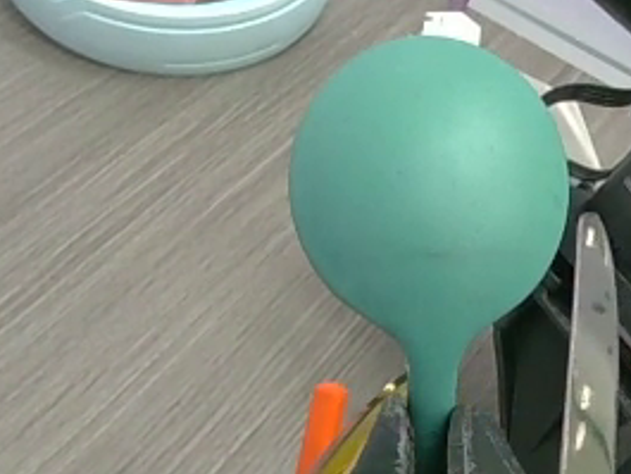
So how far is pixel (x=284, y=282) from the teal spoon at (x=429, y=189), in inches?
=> Just about 12.0 inches.
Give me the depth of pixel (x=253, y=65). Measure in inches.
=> Approximately 20.9 inches.
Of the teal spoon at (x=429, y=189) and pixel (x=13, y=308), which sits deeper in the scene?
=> Pixel (x=13, y=308) is deeper.
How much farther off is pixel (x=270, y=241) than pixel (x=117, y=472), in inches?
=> Pixel (x=270, y=241) is farther by 3.4 inches.
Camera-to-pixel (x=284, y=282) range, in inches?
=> Around 17.0 inches.
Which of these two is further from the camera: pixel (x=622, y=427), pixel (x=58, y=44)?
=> Pixel (x=58, y=44) is the farther one.
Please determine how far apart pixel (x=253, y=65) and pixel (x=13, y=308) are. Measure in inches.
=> It comes to 7.7 inches.
